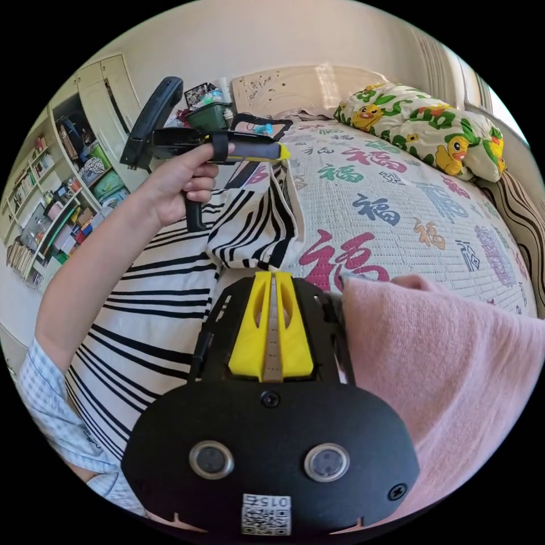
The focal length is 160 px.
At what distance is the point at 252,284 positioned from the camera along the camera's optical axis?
0.341 ft

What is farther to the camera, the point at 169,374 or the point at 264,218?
the point at 264,218

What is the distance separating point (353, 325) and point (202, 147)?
21.0 cm

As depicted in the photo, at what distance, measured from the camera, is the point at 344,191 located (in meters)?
0.277

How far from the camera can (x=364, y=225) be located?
0.221 m

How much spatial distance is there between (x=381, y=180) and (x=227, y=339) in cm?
43.3

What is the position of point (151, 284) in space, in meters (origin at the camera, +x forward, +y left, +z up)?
(0.241, 0.214, -0.014)

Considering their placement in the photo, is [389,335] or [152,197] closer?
[389,335]

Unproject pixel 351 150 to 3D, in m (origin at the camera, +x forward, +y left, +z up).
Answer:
(0.418, -0.280, 0.440)

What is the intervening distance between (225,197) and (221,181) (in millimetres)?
140

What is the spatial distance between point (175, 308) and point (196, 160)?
19.4 centimetres

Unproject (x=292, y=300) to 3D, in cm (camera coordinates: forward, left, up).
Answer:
(9.1, -1.2, -1.3)

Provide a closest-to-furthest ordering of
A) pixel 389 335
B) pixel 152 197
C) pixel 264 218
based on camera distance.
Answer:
pixel 389 335 < pixel 152 197 < pixel 264 218

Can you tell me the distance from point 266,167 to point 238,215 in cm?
25.7

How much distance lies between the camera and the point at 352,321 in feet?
0.240

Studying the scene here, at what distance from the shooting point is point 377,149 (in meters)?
0.417

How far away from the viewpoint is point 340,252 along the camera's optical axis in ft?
0.678

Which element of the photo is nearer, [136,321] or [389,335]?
[389,335]

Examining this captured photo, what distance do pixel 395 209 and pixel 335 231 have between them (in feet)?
0.474

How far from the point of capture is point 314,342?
0.068 metres

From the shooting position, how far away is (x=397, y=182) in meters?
0.276

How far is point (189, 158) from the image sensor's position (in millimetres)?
131

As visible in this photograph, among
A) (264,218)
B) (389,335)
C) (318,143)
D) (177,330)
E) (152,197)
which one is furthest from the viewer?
(318,143)
